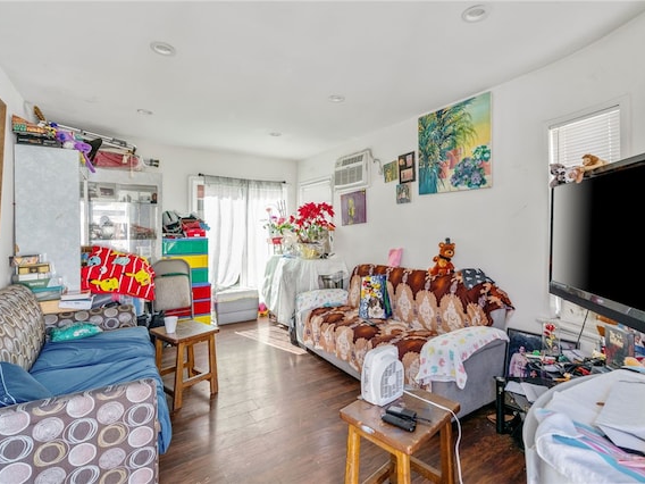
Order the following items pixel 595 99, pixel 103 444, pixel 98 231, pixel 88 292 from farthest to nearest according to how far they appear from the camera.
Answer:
pixel 98 231 > pixel 88 292 > pixel 595 99 > pixel 103 444

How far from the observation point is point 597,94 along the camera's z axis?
76.3 inches

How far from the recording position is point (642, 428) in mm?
713

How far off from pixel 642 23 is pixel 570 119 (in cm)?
55

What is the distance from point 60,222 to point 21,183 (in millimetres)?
375

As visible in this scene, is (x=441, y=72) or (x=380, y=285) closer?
(x=441, y=72)

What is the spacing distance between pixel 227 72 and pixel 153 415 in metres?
2.13

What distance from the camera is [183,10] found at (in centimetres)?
171

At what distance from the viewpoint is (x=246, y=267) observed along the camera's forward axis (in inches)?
198

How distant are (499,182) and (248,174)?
358 centimetres

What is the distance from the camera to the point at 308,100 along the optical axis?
288cm

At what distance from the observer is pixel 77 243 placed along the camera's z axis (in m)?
2.85

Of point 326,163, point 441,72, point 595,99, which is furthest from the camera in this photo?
point 326,163

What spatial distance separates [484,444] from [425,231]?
1.81m

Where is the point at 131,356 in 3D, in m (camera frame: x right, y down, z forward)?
(-1.22, 0.73, 2.20)

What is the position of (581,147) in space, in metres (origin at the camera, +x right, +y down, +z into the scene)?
(1.66, -0.60, 2.06)

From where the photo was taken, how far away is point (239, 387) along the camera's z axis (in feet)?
8.97

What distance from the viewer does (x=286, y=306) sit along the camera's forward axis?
4.15 m

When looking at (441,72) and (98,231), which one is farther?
(98,231)

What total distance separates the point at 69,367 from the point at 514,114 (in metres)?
3.39

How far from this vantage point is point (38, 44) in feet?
6.83

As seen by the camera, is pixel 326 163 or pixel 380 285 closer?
pixel 380 285

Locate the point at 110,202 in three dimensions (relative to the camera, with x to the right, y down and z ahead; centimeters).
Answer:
(-231, -43, 378)
